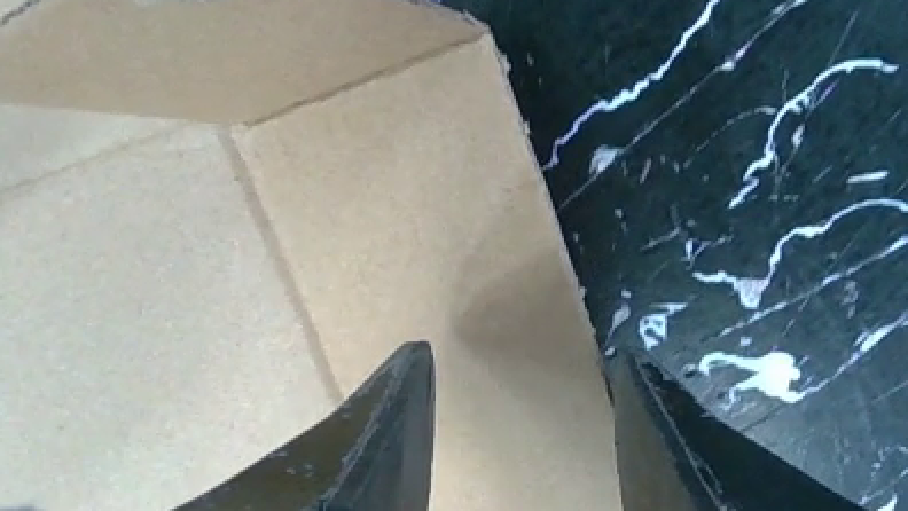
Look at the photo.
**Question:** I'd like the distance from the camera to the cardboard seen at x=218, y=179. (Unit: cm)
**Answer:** 16.9 cm.

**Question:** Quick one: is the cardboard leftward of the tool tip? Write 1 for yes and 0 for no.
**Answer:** 1

